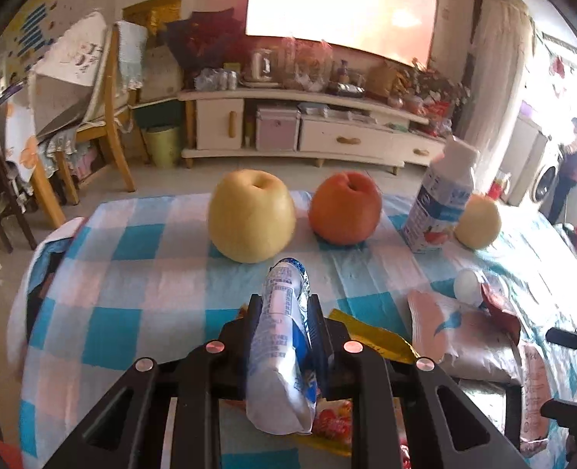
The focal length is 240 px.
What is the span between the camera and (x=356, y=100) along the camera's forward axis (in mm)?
1132

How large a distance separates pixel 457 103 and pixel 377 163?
829mm

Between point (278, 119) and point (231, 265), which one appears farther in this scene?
point (278, 119)

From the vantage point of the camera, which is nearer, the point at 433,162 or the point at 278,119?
the point at 433,162

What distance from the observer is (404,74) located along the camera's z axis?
1.177m

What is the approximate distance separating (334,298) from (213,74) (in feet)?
3.883

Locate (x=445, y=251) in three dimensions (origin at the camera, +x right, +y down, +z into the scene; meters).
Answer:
(0.205, 0.020, 0.259)

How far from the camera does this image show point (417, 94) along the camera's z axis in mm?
1196

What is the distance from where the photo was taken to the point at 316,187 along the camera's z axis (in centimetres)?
118.9

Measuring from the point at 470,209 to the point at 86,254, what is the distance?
1.571 ft

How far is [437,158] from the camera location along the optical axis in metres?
0.207

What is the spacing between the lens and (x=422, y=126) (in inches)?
48.89

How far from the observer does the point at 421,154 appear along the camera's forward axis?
1.331m

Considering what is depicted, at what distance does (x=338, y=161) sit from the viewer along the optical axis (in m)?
1.447

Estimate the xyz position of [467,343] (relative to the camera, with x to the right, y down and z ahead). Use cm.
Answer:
(14.3, 8.5, 13.3)

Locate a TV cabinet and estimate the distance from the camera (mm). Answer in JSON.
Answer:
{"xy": [305, 123], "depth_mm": 1146}

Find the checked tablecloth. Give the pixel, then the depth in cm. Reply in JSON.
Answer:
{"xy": [132, 281], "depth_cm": 18.4}

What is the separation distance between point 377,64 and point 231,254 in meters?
1.624

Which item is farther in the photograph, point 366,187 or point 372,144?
point 372,144

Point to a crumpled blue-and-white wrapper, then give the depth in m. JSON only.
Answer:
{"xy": [280, 346], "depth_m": 0.076}
